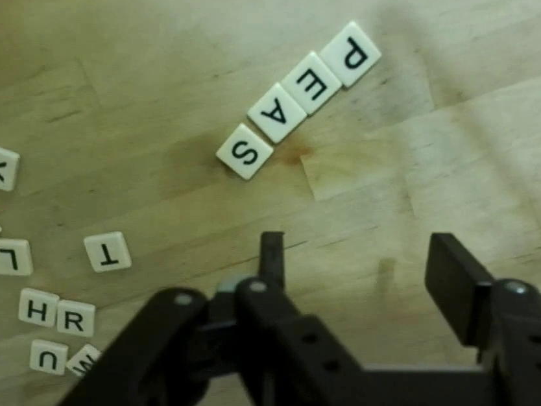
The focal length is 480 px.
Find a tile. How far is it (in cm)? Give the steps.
Location: (244, 152)
Edge pixels: (228, 138), (261, 165)
Size in the image = sqrt((261 - 228)**2 + (165 - 138)**2) = 43 px
Real size ~ 1.9 cm
Distance = focal length * real size / size in the image = 480 * 1.9 / 43 = 21.2 cm
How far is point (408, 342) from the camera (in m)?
0.25
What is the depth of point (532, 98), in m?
0.20
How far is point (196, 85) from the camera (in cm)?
20.2
